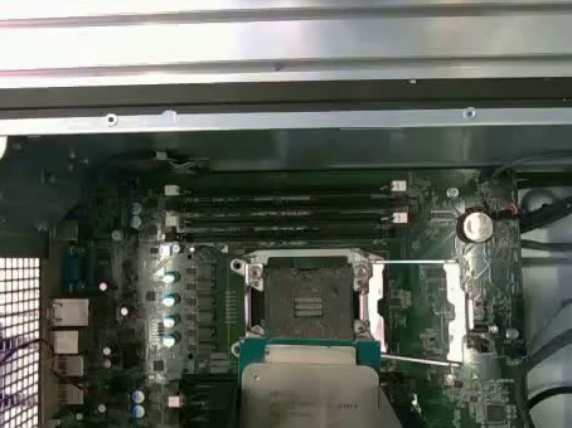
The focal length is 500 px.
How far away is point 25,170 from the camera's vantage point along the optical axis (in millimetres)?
234

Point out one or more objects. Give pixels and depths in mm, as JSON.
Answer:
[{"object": "cpu cover", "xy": [420, 311], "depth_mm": 333}]

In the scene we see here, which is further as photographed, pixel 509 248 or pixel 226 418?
pixel 509 248

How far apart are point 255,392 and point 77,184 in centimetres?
19.1

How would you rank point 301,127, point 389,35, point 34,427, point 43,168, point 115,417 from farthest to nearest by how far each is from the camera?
point 389,35
point 115,417
point 34,427
point 43,168
point 301,127

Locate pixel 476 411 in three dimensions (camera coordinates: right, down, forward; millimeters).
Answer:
(125, 129, 328)

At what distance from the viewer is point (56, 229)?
31.2 centimetres

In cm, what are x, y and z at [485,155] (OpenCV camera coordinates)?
(12.2, -3.6, 30.7)

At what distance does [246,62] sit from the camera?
14.50 inches

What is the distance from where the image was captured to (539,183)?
0.35 m

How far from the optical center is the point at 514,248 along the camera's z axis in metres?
0.34

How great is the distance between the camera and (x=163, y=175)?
1.109 feet

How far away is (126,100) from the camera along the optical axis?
0.630 feet

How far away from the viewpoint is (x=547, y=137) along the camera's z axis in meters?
0.26

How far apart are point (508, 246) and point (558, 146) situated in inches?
3.08

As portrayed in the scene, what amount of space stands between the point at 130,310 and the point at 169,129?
0.582ft

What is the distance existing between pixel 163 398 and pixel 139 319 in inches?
2.14
